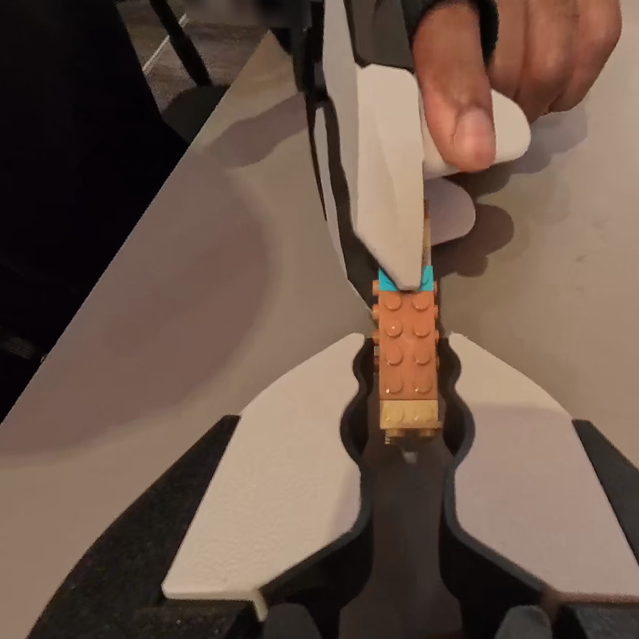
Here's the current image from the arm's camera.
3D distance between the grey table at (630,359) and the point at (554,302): 4 centimeters
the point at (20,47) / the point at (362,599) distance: 26 centimeters
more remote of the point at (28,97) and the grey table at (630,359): the point at (28,97)
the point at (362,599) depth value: 14 centimeters
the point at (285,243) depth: 23 centimeters
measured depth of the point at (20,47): 24 centimeters
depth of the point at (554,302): 17 centimeters
